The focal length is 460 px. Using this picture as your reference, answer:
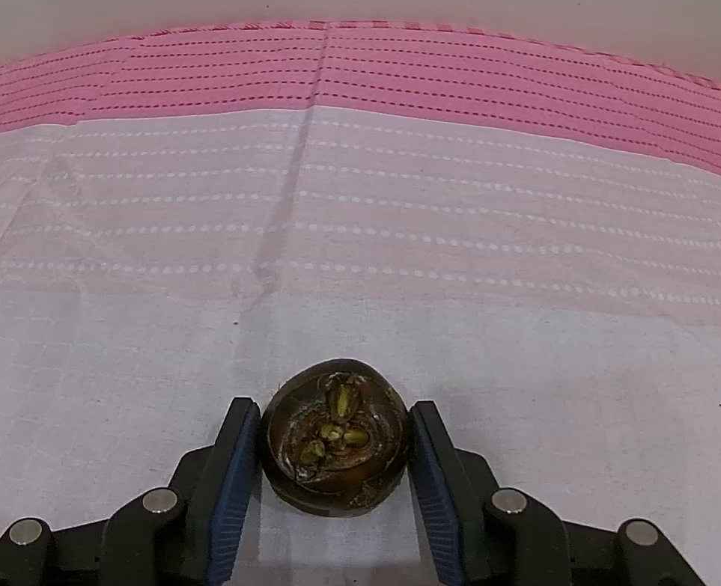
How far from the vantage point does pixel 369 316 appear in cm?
14.5

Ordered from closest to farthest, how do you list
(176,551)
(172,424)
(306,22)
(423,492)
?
(176,551)
(423,492)
(172,424)
(306,22)

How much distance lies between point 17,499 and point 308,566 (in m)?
0.086

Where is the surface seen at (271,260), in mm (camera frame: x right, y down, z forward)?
(-31, -11, 158)

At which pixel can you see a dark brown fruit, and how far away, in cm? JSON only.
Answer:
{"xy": [335, 449], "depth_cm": 9.9}

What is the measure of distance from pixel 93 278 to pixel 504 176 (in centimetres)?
17.8

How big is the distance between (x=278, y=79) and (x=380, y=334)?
18.5 cm

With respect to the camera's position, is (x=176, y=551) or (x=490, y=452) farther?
(x=490, y=452)

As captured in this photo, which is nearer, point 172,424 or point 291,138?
point 172,424

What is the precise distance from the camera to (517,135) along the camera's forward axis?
227mm

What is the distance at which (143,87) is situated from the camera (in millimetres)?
246

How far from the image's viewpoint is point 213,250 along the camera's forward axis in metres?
0.160

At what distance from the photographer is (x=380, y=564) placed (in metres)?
0.097

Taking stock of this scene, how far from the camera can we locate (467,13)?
311 mm

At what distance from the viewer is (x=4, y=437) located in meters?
0.107

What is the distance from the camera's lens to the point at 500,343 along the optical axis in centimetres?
14.2

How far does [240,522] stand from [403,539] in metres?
0.042

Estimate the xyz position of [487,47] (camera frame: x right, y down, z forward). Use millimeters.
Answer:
(95, -179, 295)
